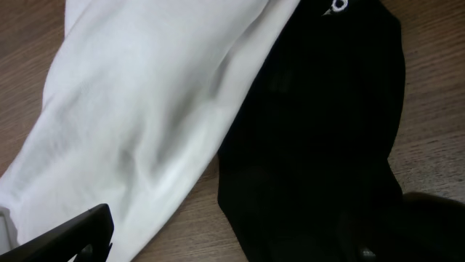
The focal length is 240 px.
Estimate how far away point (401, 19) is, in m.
0.149
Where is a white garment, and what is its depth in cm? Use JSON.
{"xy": [91, 157], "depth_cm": 19.5}
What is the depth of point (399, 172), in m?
0.165
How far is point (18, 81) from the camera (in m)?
0.209
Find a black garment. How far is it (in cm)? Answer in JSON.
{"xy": [310, 193], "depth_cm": 17.4}
